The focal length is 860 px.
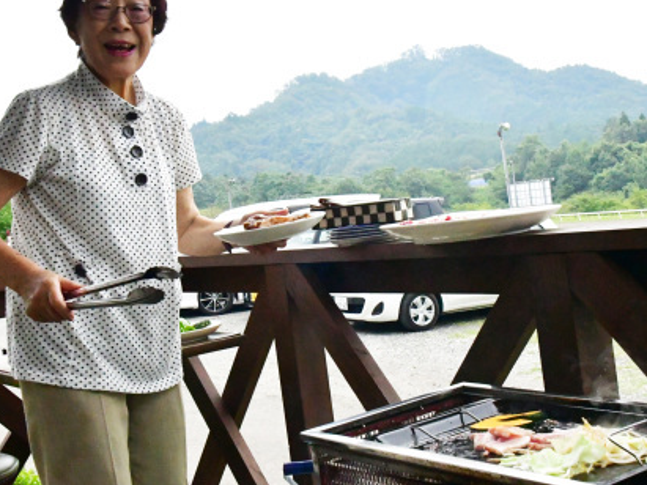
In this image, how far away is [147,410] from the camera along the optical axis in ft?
6.03

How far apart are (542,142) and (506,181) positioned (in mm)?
181

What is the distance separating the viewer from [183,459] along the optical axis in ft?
6.37

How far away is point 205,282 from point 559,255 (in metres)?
1.44

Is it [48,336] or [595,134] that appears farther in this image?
[595,134]

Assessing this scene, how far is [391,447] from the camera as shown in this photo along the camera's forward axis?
1324mm

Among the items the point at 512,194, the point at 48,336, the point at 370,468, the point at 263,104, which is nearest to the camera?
the point at 370,468

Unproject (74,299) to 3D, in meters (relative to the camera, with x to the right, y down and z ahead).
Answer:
(-0.45, 0.10, 1.57)

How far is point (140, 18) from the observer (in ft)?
5.92

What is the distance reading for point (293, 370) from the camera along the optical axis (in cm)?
252

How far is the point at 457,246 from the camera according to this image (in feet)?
6.25

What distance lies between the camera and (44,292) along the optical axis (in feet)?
4.85

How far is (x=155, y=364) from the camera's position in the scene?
1.81 m

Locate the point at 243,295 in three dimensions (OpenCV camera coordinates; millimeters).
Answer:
(-285, 187, 3043)

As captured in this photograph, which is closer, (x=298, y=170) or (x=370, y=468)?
(x=370, y=468)

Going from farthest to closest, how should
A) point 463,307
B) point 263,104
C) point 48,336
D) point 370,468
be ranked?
point 263,104 > point 463,307 > point 48,336 > point 370,468

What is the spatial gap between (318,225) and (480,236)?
0.57m

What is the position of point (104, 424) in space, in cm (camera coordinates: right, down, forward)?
(-44, 36, 171)

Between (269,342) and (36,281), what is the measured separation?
1199mm

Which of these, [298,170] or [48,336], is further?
[298,170]

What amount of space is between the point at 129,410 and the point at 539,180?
113 cm

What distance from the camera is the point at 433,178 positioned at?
2449mm

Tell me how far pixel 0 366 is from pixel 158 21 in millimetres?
1121
